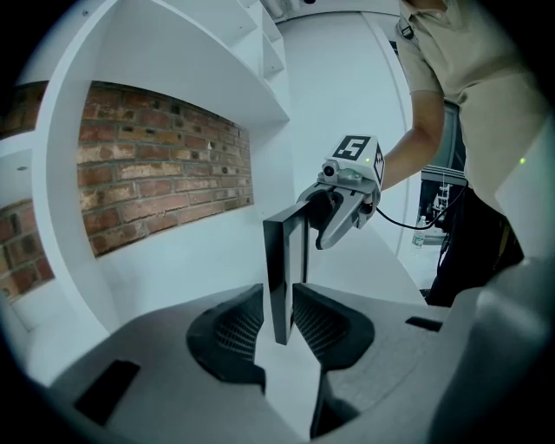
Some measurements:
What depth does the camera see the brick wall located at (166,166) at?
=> Its depth is about 34.5 cm.
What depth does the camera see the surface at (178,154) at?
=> Its depth is about 38.1 cm.
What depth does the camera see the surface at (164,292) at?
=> Its depth is about 18.8 cm.
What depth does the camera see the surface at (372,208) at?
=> Its depth is about 19.0 cm.
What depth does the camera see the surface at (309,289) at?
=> Its depth is about 9.6 cm.
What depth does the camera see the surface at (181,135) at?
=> Its depth is about 37.6 cm.
